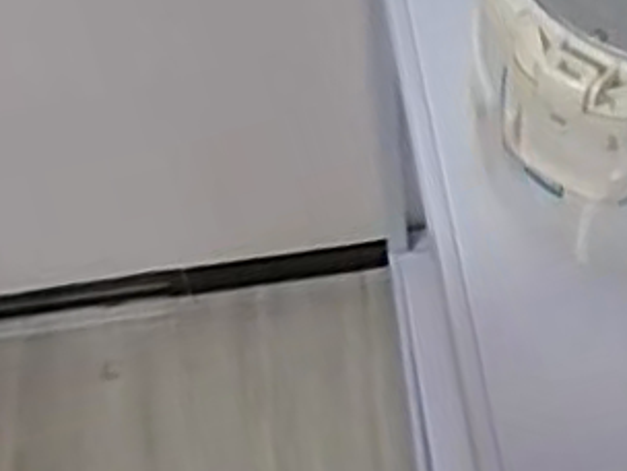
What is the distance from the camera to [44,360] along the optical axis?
178.1 centimetres

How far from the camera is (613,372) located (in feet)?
2.216

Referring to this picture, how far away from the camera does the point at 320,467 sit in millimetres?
1731

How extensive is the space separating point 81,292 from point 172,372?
0.188m

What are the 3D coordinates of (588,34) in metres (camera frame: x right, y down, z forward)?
(0.118, -0.086, 0.506)

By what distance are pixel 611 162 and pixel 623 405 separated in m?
0.195

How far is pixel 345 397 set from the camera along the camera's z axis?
5.600 ft

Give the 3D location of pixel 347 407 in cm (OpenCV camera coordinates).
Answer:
(4.9, 24.2, 171.3)

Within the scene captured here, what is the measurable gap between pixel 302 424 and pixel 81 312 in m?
0.390

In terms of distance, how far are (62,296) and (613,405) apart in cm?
127.7

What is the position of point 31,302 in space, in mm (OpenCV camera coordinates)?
(-427, 100, 1851)

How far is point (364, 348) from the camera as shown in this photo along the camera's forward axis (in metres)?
1.688

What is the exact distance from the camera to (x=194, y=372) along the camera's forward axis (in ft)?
5.775

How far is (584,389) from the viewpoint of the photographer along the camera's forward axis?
2.243 feet

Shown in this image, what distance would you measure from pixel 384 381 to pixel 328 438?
0.120m

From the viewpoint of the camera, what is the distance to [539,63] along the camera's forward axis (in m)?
0.515

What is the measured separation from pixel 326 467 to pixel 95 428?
0.339 m

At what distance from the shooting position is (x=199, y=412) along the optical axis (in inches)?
69.10
